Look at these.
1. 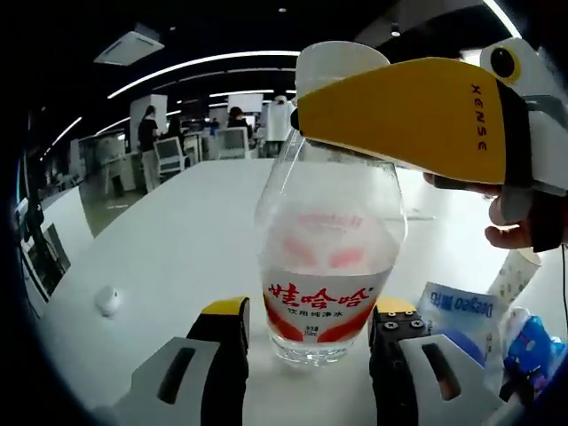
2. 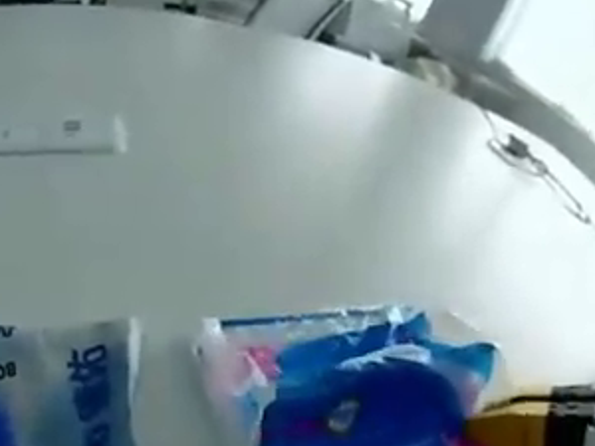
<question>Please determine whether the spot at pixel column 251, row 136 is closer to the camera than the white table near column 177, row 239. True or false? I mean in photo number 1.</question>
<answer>false</answer>
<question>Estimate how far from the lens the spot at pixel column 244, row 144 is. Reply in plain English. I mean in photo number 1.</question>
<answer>From the look of it, the spot at pixel column 244, row 144 is 2.24 m from the camera.</answer>
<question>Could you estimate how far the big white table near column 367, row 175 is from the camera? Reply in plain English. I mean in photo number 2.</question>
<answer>The depth of the big white table near column 367, row 175 is 0.38 m.</answer>
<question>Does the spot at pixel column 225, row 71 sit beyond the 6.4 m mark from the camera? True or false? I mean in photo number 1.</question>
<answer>false</answer>
